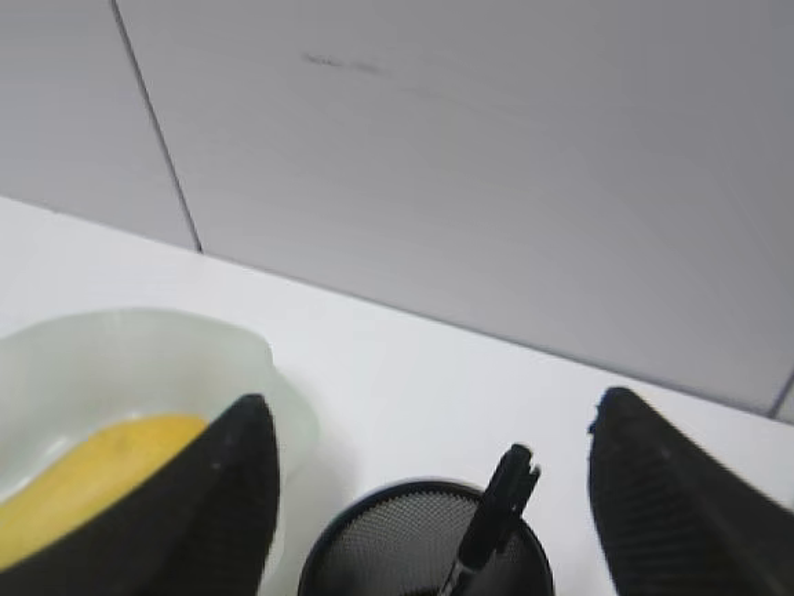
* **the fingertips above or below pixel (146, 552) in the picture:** above
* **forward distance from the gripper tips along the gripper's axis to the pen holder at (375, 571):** 0.08 m
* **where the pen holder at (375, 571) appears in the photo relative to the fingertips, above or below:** below
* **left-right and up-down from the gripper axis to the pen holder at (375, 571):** 0.02 m to the left, 0.11 m down
